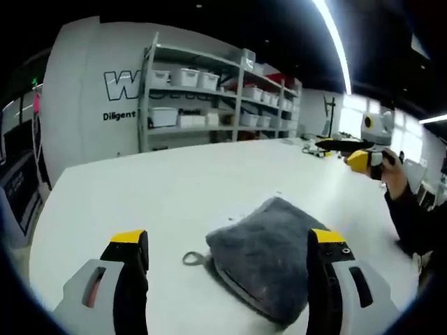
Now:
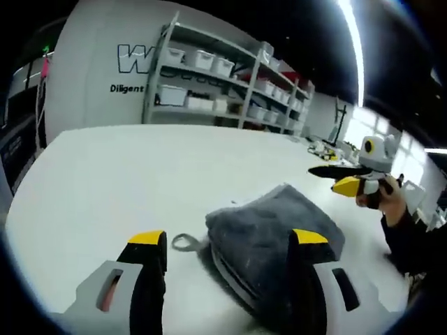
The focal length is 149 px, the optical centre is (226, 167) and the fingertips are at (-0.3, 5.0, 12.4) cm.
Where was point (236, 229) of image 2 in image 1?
[229, 245]
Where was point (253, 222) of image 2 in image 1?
[243, 237]
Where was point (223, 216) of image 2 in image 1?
[219, 235]
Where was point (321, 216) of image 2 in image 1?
[308, 220]
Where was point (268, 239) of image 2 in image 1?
[256, 248]
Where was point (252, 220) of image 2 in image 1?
[242, 235]
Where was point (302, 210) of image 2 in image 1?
[288, 218]
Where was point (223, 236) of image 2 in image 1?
[219, 249]
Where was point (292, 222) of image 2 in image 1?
[278, 230]
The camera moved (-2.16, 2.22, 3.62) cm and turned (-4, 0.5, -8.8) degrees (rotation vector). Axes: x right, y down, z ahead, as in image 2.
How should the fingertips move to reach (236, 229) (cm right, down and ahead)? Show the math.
Same point in image 1: (229, 245)
Lens distortion: small
Without the rotation = (229, 245) rotated by (4, -0.5, 8.8) degrees = (217, 232)
Parallax in x = 217 − 236 = -19 px
Pixels from centre = 217 − 226 = -9 px
Depth = (focal length × move right − pixels from centre × move ahead) ÷ parallax = (149 × (-2.16) − (-9) × 3.62) ÷ (-19) = (-321.84 − (-32.58)) ÷ (-19) = -289.26 ÷ (-19) = 15.2 cm
Right of the camera ≈ 1.1 cm
Down from the camera ≈ 6.8 cm
Offset = (right, down, depth) − fingertips = (1.1, 6.8, 15.2) − (-0.3, 5.0, 12.4) = (1.4, 1.8, 2.8) cm
Between the fingers? no
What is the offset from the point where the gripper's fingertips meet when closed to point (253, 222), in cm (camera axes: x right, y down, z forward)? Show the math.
Same point in image 1: (243, 237)
Lens distortion: too large to triangulate
Depth by eye ≈ 15.6 cm
Right of the camera ≈ 3.1 cm
Down from the camera ≈ 6.1 cm
Offset = (right, down, depth) − fingertips = (3.1, 6.1, 15.6) − (-0.3, 5.0, 12.4) = (3.4, 1.1, 3.2) cm
Between the fingers? no
